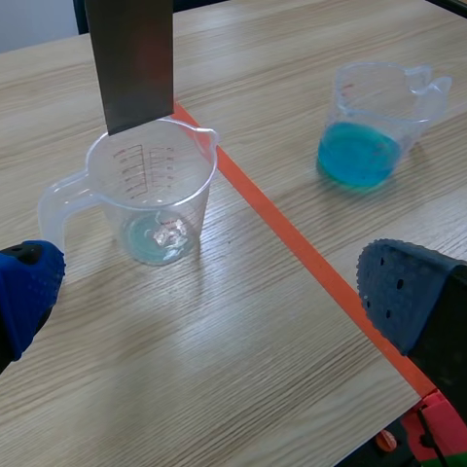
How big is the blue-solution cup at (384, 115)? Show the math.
Real size ≈ 11.3 cm
Edges: (367, 187), (397, 65)
Size in the image = √((397 - 367)² + (187 - 65)²) = 126 px
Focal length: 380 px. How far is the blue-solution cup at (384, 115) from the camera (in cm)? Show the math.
Depth = focal length · real size / size in the image = 380 · 11.3 / 126 = 34.1 cm
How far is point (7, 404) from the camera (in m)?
0.251
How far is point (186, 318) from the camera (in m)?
0.287
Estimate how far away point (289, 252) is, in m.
0.324
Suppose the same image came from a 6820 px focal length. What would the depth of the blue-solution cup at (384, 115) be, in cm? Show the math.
Depth = focal length · real size / size in the image = 6820 · 11.3 / 126 = 611.6 cm
